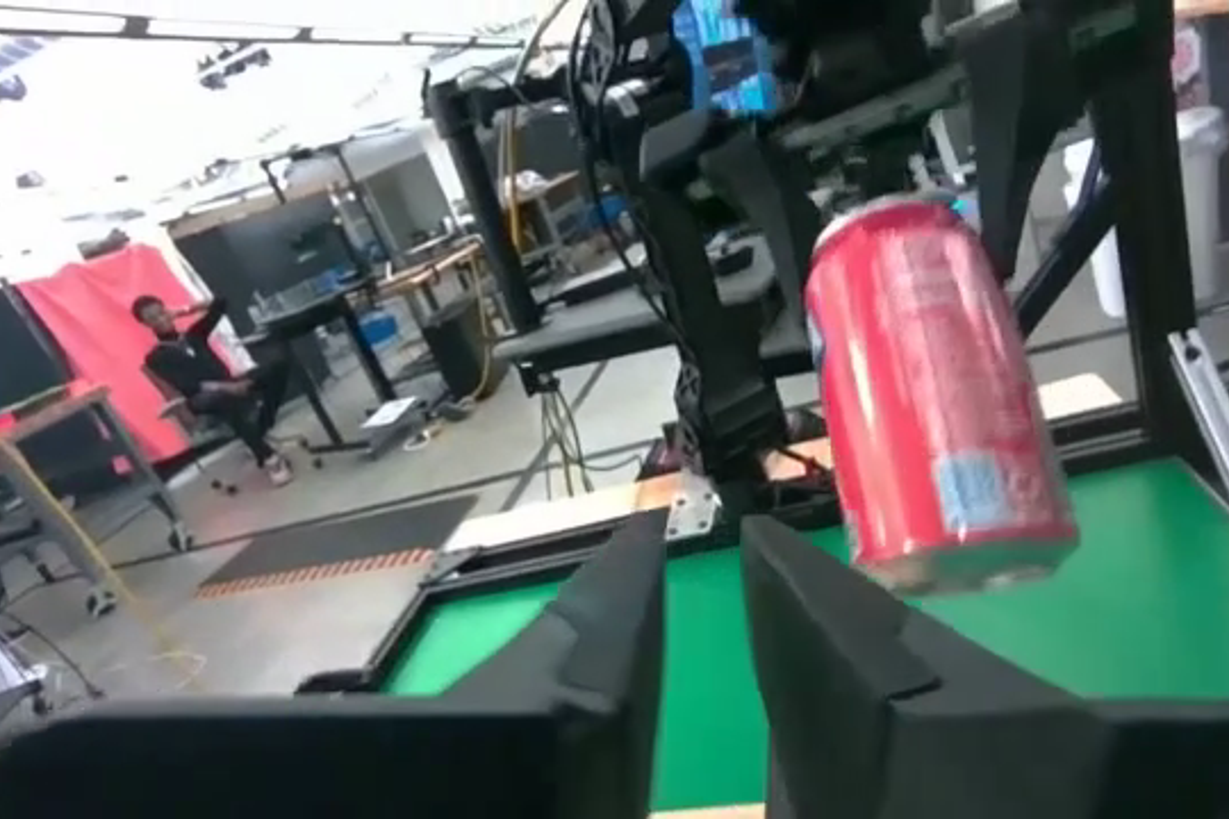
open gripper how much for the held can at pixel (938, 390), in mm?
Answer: 61 mm
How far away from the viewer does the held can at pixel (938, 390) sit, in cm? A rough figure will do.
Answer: 21 cm
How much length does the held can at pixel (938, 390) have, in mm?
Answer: 126 mm
